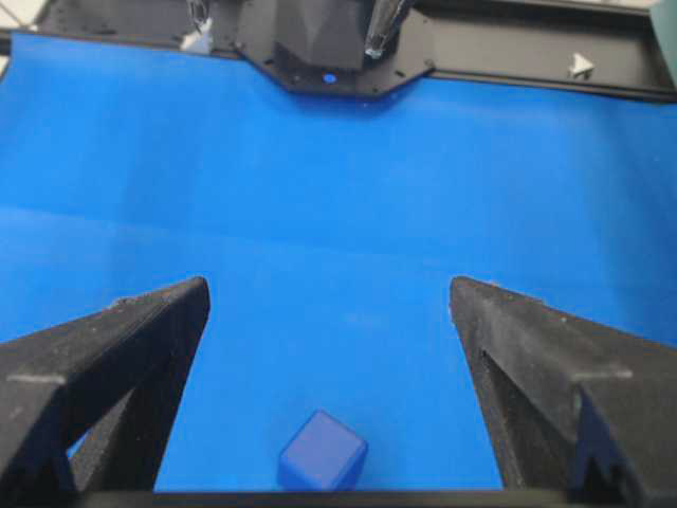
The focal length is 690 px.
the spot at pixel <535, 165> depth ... 63.2 centimetres
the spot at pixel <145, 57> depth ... 67.3 centimetres
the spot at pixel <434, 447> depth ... 44.5 centimetres
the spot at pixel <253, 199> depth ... 56.9 centimetres
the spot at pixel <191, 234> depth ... 53.6 centimetres
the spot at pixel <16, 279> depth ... 48.9 centimetres
